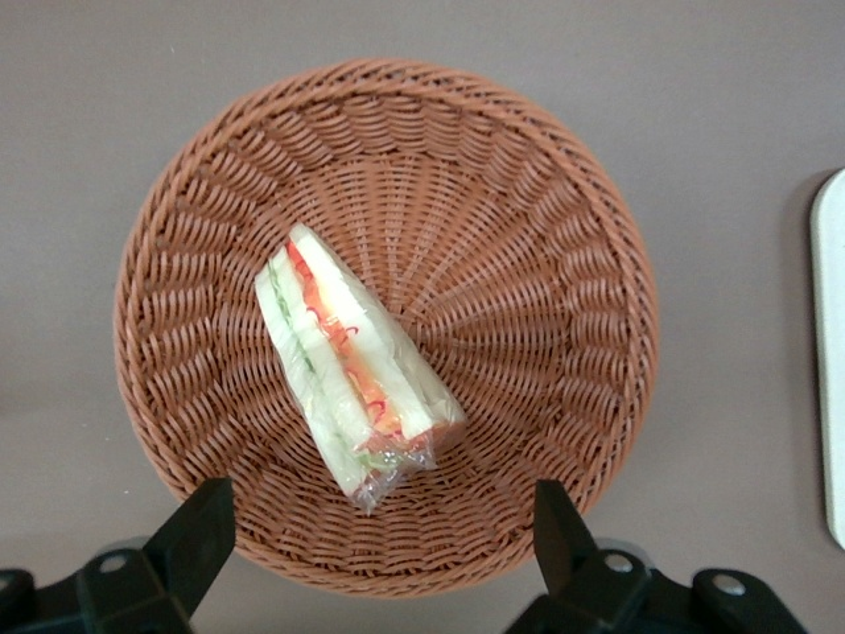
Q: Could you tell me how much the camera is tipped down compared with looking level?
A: 83 deg
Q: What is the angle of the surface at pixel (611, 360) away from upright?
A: 24 deg
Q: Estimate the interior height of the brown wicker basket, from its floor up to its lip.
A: 0.049 metres
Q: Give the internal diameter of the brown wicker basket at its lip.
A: 0.274 metres
